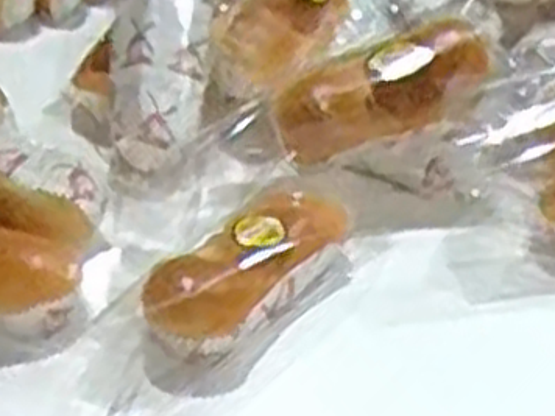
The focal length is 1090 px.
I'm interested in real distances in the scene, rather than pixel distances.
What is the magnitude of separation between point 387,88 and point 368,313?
0.489 feet

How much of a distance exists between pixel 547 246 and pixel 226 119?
221 millimetres

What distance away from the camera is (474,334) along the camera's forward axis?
0.639m

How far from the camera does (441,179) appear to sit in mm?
707

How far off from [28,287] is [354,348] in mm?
191

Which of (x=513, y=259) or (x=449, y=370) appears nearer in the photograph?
(x=449, y=370)

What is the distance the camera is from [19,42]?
2.919 ft

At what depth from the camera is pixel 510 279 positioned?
671 millimetres

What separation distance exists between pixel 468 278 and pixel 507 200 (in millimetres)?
64

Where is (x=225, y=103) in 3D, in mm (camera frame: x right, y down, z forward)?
(-35, -70, 733)

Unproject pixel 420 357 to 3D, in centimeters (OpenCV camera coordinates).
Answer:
(7.9, 8.4, 62.0)

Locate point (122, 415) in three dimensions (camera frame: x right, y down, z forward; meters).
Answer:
(-0.084, 0.112, 0.585)

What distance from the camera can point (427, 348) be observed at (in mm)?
626

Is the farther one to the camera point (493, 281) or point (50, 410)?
point (493, 281)

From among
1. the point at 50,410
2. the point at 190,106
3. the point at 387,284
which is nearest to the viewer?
the point at 50,410

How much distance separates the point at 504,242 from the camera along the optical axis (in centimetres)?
69.1

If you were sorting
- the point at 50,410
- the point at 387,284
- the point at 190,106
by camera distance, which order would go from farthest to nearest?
the point at 190,106, the point at 387,284, the point at 50,410

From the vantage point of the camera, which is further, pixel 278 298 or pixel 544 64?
pixel 544 64

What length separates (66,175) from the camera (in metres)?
0.659

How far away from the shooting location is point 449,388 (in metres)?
0.605

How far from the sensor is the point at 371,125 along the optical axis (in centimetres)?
70.4

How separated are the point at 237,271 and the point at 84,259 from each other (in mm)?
92

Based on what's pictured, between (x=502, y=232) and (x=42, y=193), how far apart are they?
0.285m
